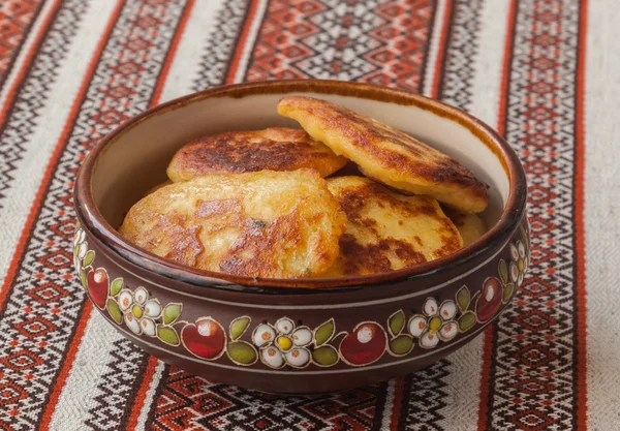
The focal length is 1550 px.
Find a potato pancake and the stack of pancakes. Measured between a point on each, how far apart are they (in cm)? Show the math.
Potato pancake: pixel (243, 223), depth: about 60.8 cm
Stack of pancakes: pixel (308, 198), depth: about 61.0 cm
Offset across the image: about 2.7 cm
Depth offset = 61.0 - 60.8 = 0.2 cm
Total distance = sqrt(offset across the image^2 + depth offset^2) = sqrt(2.7^2 + 0.2^2) = 2.7 cm
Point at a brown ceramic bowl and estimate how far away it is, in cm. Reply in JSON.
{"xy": [297, 310], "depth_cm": 57.9}
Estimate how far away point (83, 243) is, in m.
0.626
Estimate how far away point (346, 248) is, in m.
0.610
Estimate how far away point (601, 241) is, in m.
0.754
